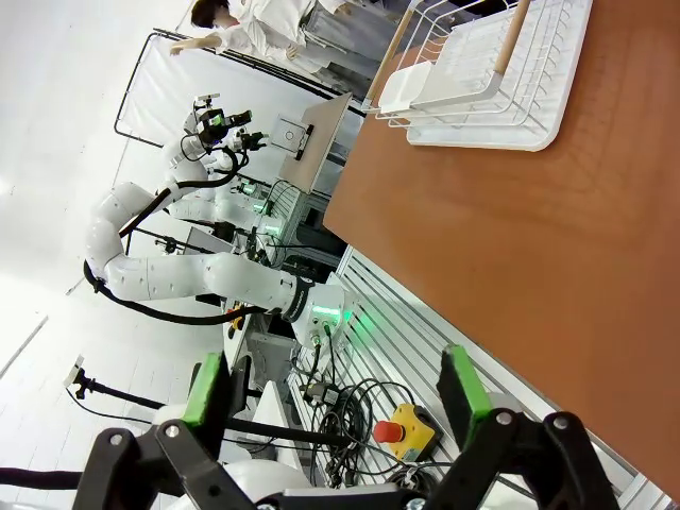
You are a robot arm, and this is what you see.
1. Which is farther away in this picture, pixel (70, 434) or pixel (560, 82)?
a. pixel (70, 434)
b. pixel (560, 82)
a
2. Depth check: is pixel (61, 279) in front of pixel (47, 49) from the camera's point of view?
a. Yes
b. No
b
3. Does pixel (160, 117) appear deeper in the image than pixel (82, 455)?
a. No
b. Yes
b
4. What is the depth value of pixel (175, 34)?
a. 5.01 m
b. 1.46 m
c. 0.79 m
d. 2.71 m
d
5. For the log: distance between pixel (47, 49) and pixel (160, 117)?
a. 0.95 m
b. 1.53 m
b
